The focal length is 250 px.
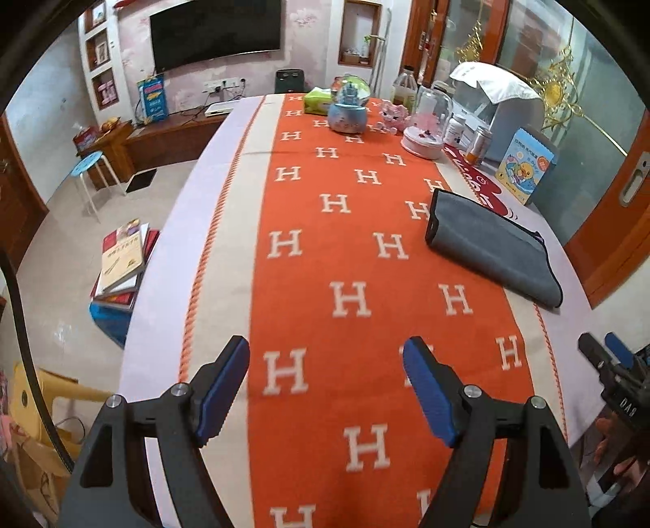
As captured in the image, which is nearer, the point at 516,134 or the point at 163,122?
the point at 516,134

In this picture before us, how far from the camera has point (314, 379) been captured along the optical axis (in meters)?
0.244

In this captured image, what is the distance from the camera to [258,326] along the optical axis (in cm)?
27.1

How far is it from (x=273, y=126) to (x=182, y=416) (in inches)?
26.50

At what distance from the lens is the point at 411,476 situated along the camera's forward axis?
18.4 cm

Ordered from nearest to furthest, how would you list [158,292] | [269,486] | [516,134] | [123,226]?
1. [269,486]
2. [158,292]
3. [516,134]
4. [123,226]

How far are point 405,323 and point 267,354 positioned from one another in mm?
163

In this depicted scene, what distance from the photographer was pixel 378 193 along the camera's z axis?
42.0 centimetres

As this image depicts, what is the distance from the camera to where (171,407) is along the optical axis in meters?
0.062

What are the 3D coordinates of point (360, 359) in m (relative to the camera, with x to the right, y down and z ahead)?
(0.041, 0.091, 0.259)

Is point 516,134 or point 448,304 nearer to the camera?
point 448,304

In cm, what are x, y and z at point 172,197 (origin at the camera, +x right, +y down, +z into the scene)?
(-108.7, -56.4, 150.1)

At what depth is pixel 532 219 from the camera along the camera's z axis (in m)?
0.454

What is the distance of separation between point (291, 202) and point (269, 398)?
29.1 centimetres

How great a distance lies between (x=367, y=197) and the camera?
1.347 ft

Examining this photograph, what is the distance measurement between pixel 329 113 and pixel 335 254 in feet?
1.381

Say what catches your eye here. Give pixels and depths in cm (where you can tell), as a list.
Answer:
- pink glass-domed music box (427, 129)
- grey towel (492, 248): 35.1 cm
- duck-print box (524, 171): 43.7 cm
- stool (87, 161)
- white appliance (496, 100): 40.2 cm
- blue snow globe (348, 109): 50.3 cm

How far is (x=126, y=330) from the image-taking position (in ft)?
1.814
